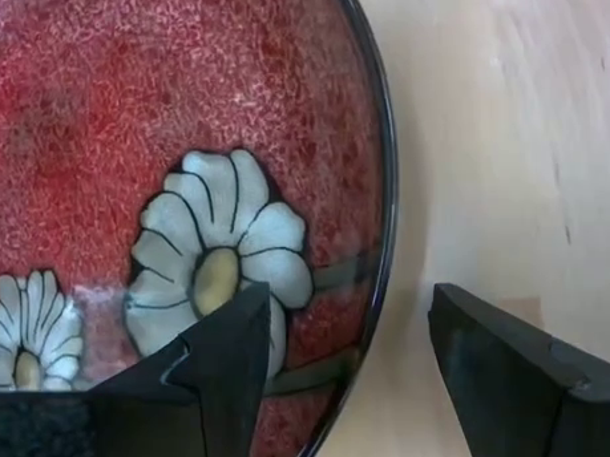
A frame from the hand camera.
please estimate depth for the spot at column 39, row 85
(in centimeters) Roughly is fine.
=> 15 cm
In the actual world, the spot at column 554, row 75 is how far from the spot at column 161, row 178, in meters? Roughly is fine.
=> 0.11 m
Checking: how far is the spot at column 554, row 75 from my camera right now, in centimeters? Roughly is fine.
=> 10 cm
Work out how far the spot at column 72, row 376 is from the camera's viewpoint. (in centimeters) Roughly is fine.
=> 13 cm
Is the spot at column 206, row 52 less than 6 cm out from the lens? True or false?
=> false
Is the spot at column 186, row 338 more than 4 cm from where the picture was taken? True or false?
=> true
